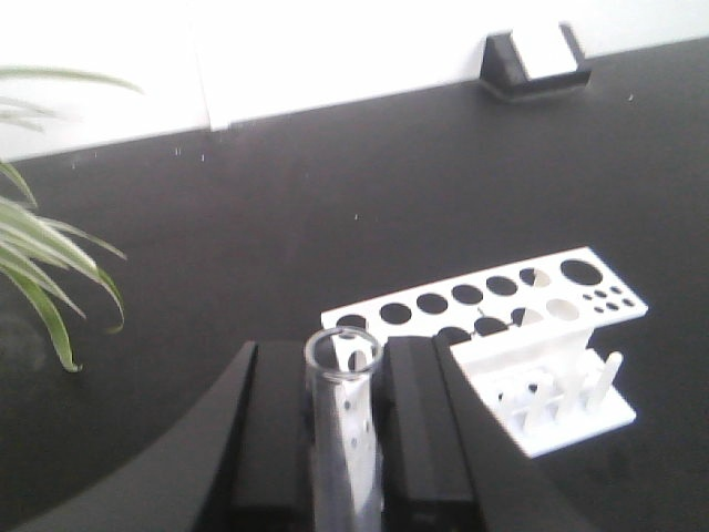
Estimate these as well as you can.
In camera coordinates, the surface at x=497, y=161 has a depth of 71.0 centimeters.
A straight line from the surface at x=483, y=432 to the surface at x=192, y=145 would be 72.8 centimeters long.
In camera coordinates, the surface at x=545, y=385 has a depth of 40.1 centimeters.
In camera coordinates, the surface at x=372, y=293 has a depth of 52.8 centimeters.
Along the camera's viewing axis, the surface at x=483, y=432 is 8.4 centimeters out.
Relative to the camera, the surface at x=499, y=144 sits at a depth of 74.3 centimeters.
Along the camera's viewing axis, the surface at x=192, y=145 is 75.4 centimeters out.
